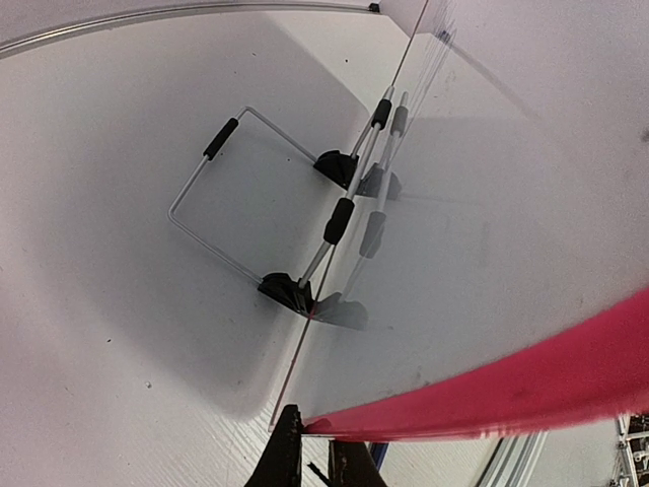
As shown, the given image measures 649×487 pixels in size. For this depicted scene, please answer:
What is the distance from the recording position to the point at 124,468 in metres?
0.181

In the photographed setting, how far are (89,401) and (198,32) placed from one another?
1.401 feet

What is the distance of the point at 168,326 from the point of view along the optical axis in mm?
240

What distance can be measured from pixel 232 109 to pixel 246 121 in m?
0.022

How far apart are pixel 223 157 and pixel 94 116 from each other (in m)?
0.138

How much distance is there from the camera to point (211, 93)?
0.348 m

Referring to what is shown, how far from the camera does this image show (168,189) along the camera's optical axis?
0.929ft

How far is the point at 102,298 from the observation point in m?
0.222

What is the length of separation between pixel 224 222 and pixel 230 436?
0.587 feet

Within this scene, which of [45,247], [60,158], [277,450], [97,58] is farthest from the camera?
[97,58]

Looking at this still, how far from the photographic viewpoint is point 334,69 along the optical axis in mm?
477

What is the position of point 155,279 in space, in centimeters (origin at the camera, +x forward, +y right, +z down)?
(24.9, -12.5, 3.3)

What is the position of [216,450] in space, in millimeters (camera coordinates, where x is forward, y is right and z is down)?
(218, -74, 159)

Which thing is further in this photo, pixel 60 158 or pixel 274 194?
pixel 274 194

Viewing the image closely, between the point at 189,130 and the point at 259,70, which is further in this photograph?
the point at 259,70

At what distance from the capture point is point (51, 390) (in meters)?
0.177

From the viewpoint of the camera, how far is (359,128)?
44.3 centimetres

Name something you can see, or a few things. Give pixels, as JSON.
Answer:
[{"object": "wire stand", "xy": [218, 198]}]
